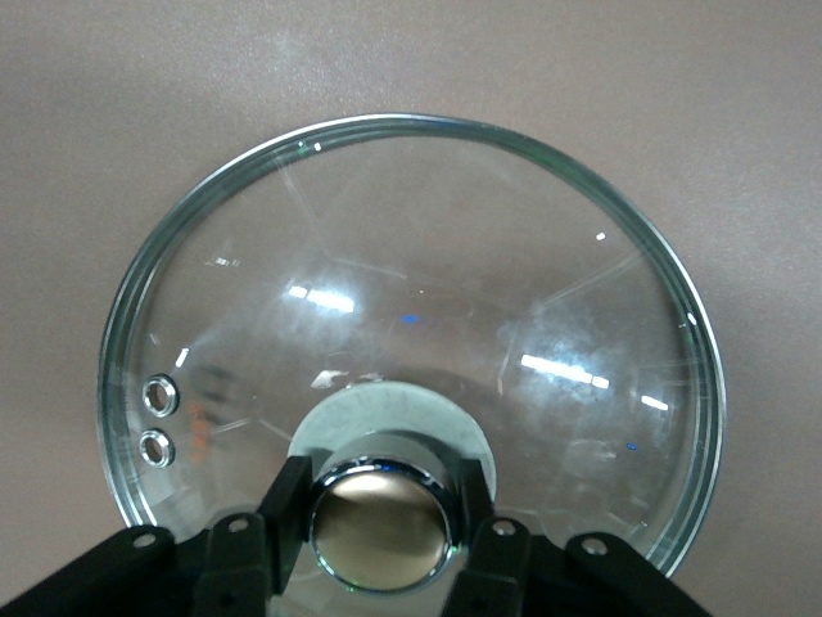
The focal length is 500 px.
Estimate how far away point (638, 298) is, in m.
0.183
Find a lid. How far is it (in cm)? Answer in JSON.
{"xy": [441, 256], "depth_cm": 18.3}
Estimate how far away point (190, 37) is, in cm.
17.5
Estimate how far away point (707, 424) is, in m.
0.191
